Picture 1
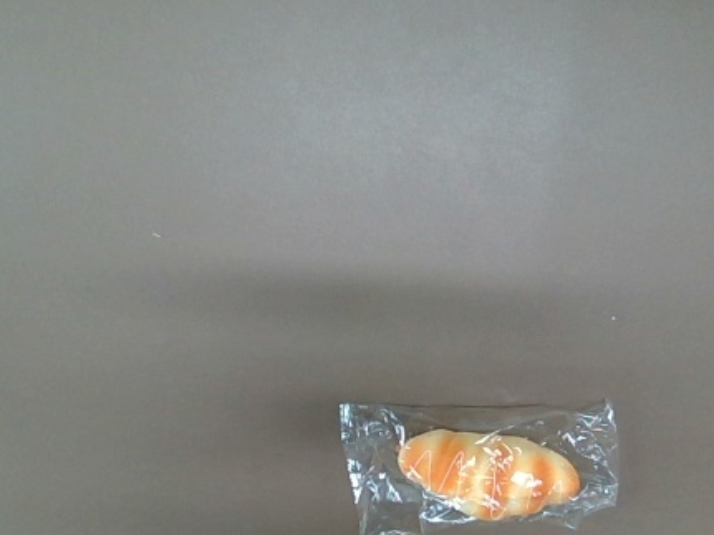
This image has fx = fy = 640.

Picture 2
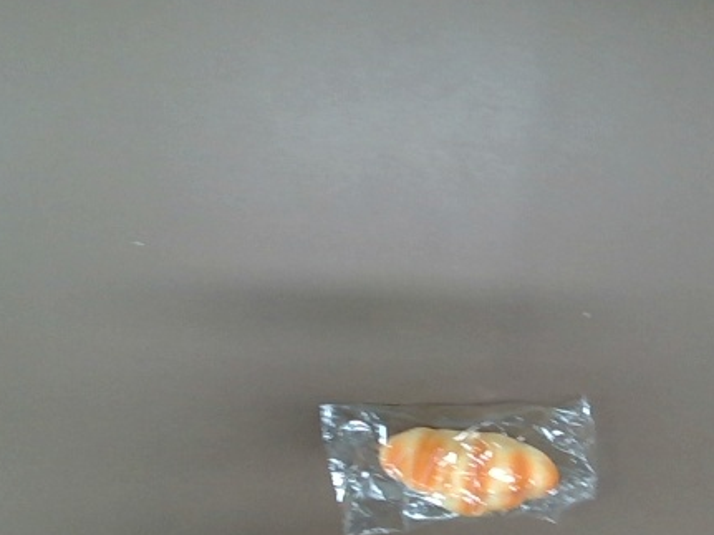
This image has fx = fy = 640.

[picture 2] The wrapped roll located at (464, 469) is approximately 6 centimetres in width.
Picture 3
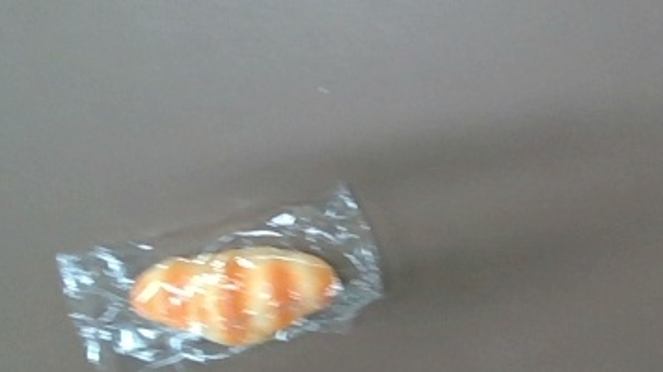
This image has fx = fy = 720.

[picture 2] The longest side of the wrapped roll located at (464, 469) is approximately 13 centimetres.
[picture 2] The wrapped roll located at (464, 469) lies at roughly 46 centimetres from the camera.
